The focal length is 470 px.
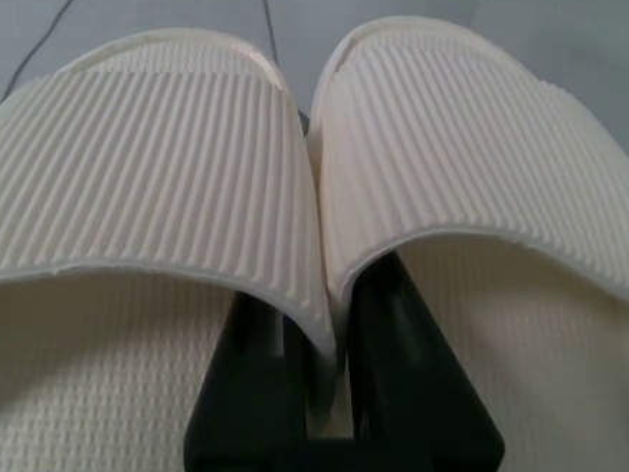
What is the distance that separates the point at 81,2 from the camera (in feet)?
3.185

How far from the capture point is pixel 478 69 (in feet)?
0.475

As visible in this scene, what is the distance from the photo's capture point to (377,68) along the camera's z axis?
141 mm

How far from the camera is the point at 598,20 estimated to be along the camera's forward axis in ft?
1.269

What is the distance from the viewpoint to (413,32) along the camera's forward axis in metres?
0.179

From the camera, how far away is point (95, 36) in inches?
37.02

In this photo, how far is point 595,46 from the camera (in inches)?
15.03

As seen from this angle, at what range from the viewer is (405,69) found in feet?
0.457
